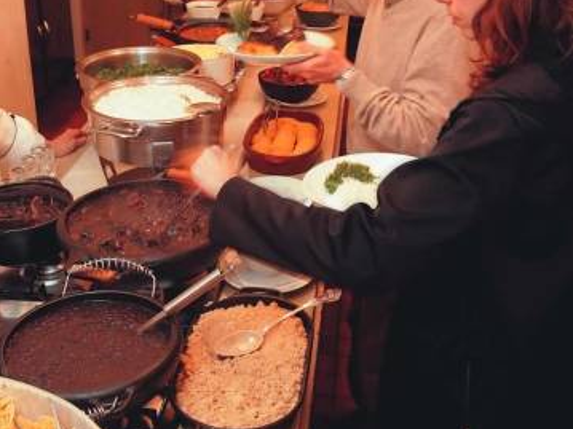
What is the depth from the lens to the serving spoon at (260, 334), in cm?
146.1
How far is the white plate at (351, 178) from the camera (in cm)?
195.2
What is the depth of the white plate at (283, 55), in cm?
248.8
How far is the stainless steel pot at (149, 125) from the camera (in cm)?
198.0
